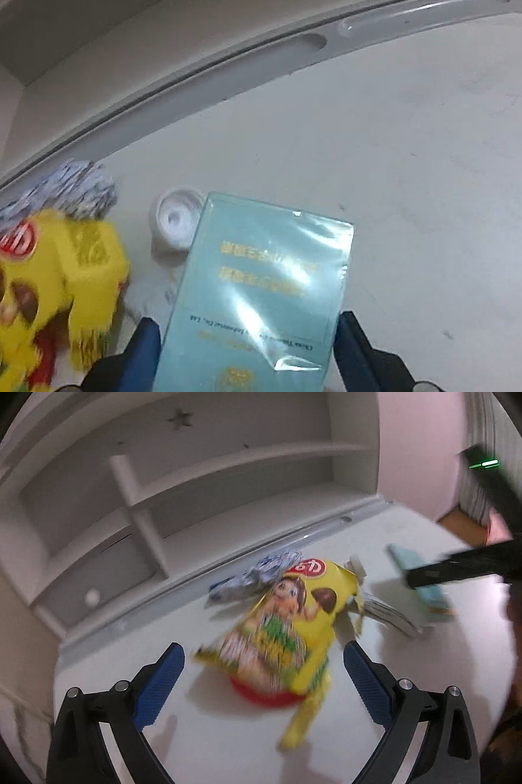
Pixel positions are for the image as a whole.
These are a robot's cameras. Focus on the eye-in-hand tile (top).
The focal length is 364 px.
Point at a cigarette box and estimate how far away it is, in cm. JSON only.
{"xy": [252, 321], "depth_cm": 11.7}
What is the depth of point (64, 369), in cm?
18.6
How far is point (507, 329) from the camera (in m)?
0.120
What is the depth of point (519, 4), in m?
0.176
